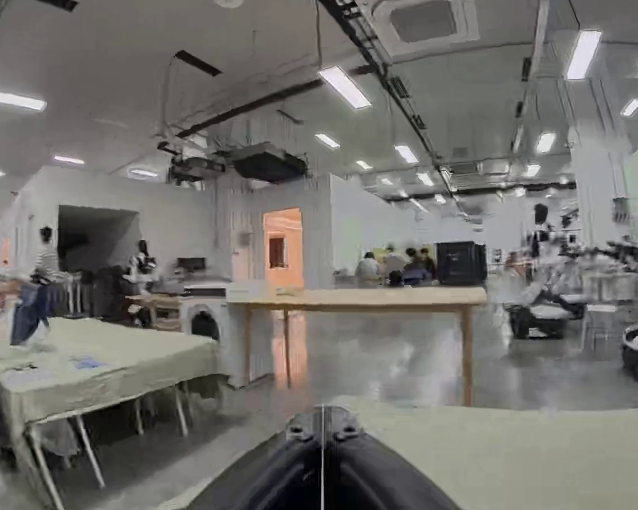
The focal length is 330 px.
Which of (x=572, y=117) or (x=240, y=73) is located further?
(x=240, y=73)

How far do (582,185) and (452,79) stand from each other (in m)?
3.778

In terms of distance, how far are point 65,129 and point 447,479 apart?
10365 mm

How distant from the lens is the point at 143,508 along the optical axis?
921mm

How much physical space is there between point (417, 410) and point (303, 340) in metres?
3.345

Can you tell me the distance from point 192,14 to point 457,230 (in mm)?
7554

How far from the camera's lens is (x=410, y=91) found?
710.1 centimetres

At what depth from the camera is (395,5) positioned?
91.60 inches

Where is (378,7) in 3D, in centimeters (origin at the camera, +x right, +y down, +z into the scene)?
(52.5, -224.8, 236.8)

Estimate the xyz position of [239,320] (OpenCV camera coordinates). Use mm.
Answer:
(-610, 503, 2419)

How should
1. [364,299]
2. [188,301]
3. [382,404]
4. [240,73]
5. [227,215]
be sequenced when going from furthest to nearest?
[227,215] > [240,73] > [188,301] > [364,299] > [382,404]

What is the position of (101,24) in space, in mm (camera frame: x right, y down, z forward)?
(-3721, -3987, 3838)

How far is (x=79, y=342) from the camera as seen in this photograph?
62.44 inches

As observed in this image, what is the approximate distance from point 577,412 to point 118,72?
8072mm

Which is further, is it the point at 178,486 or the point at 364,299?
the point at 364,299

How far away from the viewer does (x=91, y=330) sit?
2017 millimetres

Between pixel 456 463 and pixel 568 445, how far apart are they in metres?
0.326

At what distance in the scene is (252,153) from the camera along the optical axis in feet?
21.103

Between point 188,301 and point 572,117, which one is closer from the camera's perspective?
point 188,301

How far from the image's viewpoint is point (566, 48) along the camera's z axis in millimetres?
4080

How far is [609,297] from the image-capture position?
9.276ft

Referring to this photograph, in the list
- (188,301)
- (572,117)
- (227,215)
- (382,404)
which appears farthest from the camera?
(227,215)

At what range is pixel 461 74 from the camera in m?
6.137
